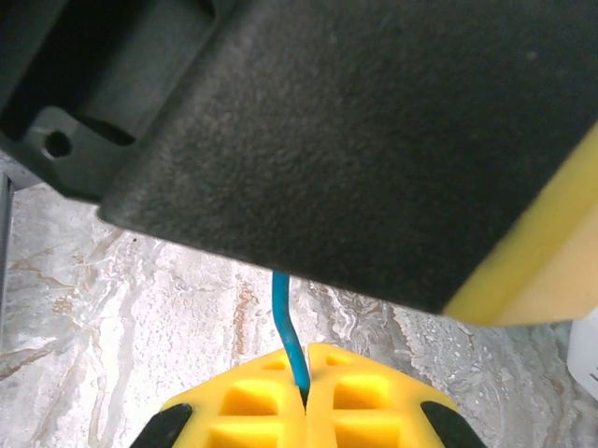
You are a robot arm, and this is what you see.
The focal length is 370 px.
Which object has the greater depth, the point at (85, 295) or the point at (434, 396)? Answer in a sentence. The farther one is the point at (85, 295).
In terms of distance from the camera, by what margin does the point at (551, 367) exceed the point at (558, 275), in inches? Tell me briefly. Estimated 9.1 in.
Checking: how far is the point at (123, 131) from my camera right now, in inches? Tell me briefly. About 1.7 in from the camera.
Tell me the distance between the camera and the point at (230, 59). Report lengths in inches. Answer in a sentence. The camera is 1.3 in from the point at (230, 59).
